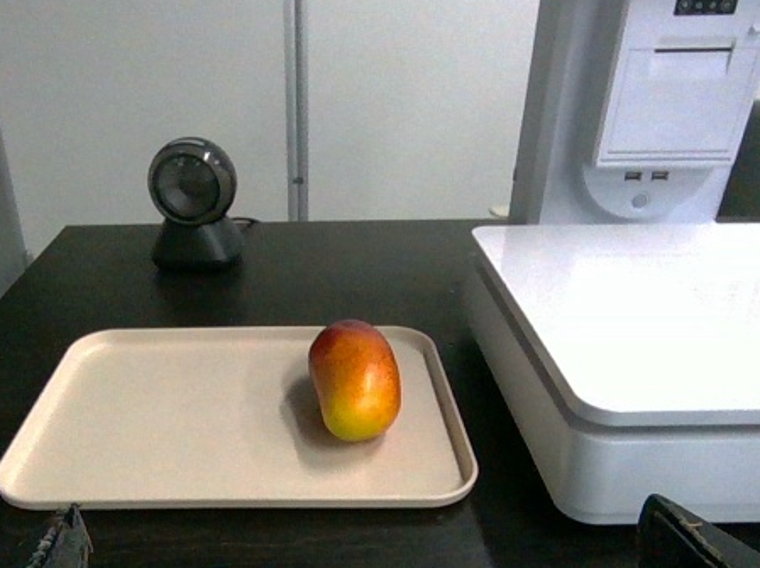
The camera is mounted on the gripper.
- How wide is the mango from the gripper's point of view? Measure in centimetres.
- 5.8 centimetres
- The round barcode scanner or the beige tray, farther from camera?
- The round barcode scanner
- Give me the depth of the mango. Measure in centimetres.
- 44.3 centimetres
- The mango is how far from the round barcode scanner? Measure in centimetres.
- 36.1 centimetres
